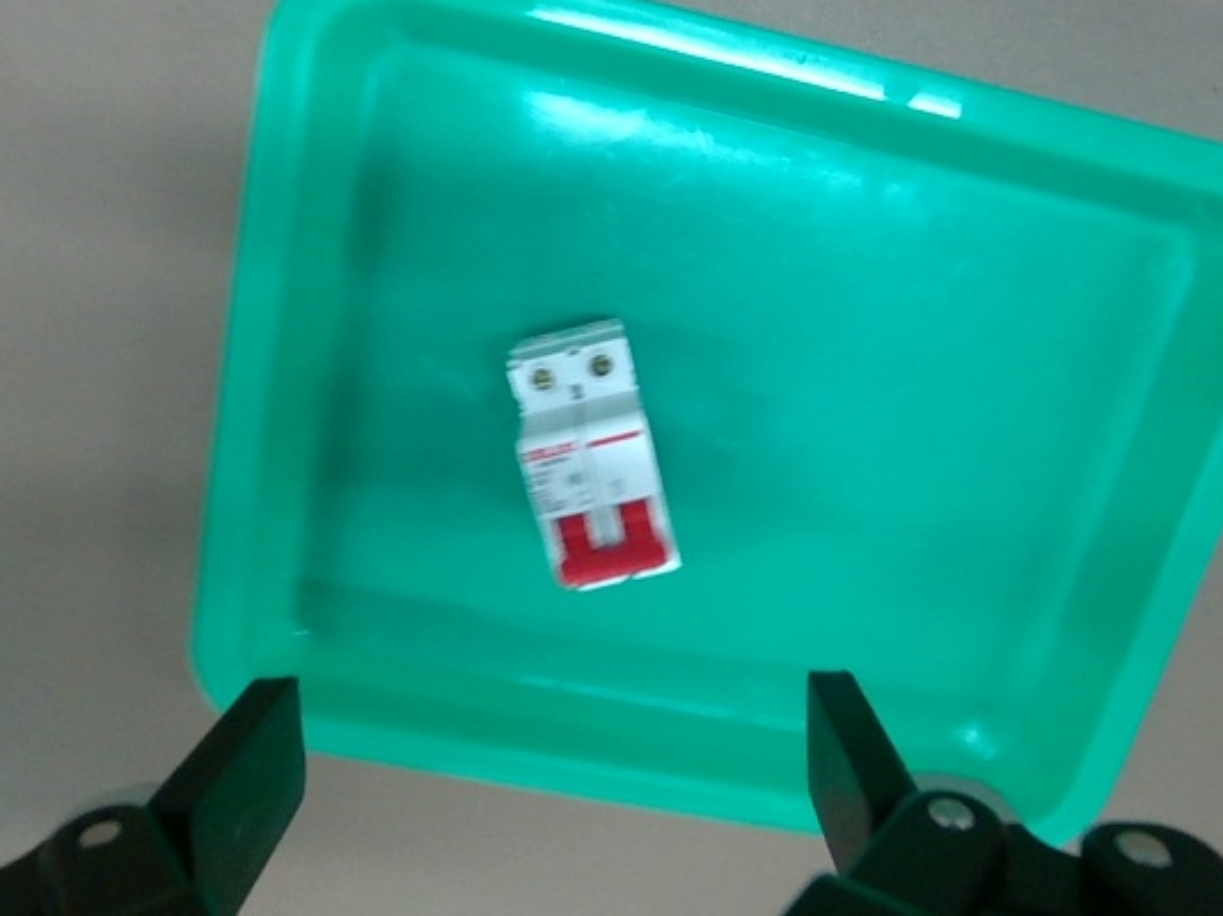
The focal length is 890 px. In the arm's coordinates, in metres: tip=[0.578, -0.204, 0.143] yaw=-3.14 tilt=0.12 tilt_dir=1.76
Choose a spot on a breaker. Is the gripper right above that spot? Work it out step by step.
Breaker: at (592, 456)
Going straight down, the gripper lands at: (563, 499)
Gap right in the image ≈ 0.008 m
Gap up in the image ≈ 0.012 m
Image right, in the arm's axes = (cos(yaw), sin(yaw)) = (cos(-3.14), sin(-3.14)) = (-1.000, -0.002)
Image up, in the arm's axes = (-sin(yaw), cos(yaw)) = (0.002, -1.000)
Move = gap right · image right + gap up · image up = 0.008 · (-1.000, -0.002) + 0.012 · (0.002, -1.000) = (-0.008, -0.012) m
Goal = tip + move = (0.578, -0.204) + (-0.008, -0.012) = (0.570, -0.216) m
Distance to move = √((-0.008)² + (-0.012)²) = 0.014 m
Lined up (within 0.02 m)? 0.014 < 0.02, so yes
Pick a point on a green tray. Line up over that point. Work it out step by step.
Green tray: at (287, 573)
Going straight down, the gripper lands at: (563, 499)
Gap right in the image ≈ -0.103 m
Gap up in the image ≈ -0.050 m
Image right, in the arm's axes = (cos(yaw), sin(yaw)) = (cos(-3.14), sin(-3.14)) = (-1.000, -0.002)
Image up, in the arm's axes = (-sin(yaw), cos(yaw)) = (0.002, -1.000)
Move = gap right · image right + gap up · image up = -0.103 · (-1.000, -0.002) + (-0.050) · (0.002, -1.000) = (0.103, 0.050) m
Goal = tip + move = (0.578, -0.204) + (0.103, 0.050) = (0.681, -0.154) m
Distance to move = √(0.103² + 0.050²) = 0.114 m
Lined up before moving (within 0.02 m)? 0.114 ≥ 0.02, so no
